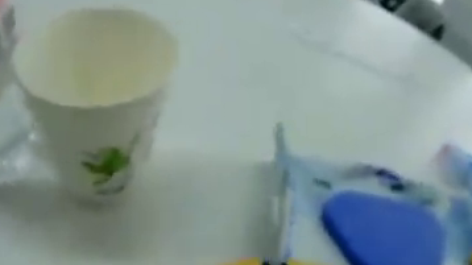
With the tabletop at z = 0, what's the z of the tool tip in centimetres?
The tips are 2.4 centimetres up.
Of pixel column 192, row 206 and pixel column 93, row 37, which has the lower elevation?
It's pixel column 192, row 206.
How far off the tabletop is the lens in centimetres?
The camera is at 14.1 centimetres.
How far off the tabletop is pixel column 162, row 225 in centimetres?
It's 0.0 centimetres up.
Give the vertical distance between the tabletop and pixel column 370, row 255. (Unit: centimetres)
Its height is 1.6 centimetres.
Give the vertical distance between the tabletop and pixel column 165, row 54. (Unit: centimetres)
Its height is 7.8 centimetres.
